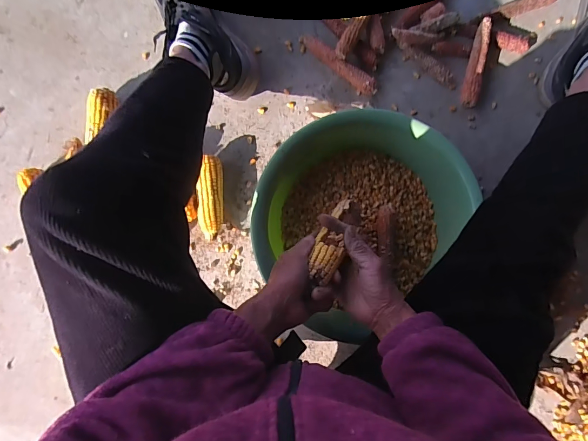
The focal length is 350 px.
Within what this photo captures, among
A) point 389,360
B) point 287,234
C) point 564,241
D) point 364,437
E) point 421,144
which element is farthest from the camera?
point 287,234

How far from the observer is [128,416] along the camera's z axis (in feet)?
0.885

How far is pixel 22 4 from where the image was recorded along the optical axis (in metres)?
0.729

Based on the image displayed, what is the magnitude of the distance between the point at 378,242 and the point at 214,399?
351 mm

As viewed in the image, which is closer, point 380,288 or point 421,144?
point 380,288

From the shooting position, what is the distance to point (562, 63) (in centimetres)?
57.9

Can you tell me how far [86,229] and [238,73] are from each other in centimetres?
41.1

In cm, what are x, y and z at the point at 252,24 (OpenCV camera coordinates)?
(-8.0, -38.2, 69.6)

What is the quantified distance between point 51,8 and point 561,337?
1.147m

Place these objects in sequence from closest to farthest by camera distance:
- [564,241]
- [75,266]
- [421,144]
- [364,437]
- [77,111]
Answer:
[364,437] < [75,266] < [564,241] < [421,144] < [77,111]

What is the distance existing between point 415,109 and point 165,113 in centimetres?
45.7

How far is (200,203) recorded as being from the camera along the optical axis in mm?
625

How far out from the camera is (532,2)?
64.9cm

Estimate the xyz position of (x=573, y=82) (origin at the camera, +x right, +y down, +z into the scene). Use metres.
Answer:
(0.460, -0.227, 0.553)

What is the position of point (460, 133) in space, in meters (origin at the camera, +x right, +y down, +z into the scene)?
(0.315, -0.164, 0.649)

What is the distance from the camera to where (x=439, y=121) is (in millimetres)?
655

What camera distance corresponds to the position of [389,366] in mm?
371

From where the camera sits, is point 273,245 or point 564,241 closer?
point 564,241

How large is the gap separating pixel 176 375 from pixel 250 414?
0.118m

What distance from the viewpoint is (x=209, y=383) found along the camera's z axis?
1.040ft

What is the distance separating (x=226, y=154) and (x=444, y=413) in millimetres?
537

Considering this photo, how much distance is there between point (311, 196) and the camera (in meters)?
0.608
